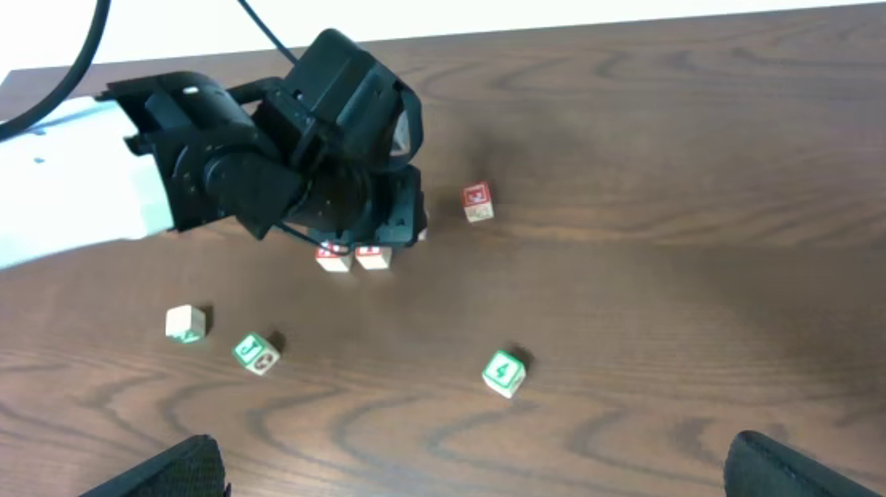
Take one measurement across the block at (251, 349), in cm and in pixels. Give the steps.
True size ≈ 4.0 cm
Edge pixels: (242, 340), (269, 367)
Apparent size = √((269 - 242)² + (367 - 340)²) = 38 px
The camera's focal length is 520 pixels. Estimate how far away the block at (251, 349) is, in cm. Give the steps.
Distance = focal length × true size / apparent size = 520 × 4.0 / 38 = 54.7 cm
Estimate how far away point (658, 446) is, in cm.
45.7
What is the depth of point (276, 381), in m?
0.56
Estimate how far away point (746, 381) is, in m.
0.47
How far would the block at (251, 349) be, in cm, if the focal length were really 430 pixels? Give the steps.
Distance = focal length × true size / apparent size = 430 × 4.0 / 38 = 45.3 cm
